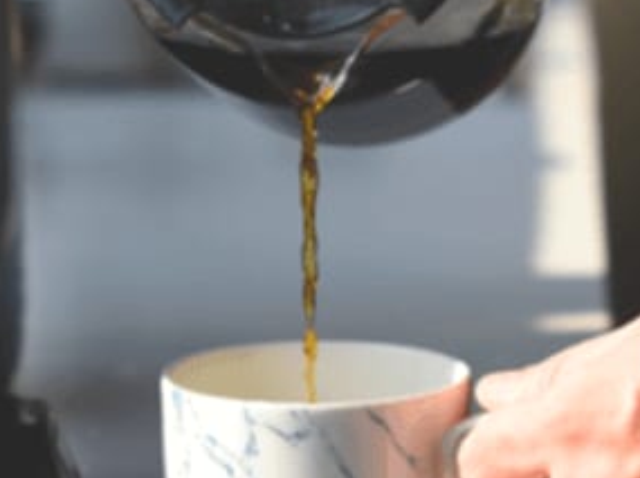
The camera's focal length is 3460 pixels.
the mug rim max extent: 4 inches
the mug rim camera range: 41 inches
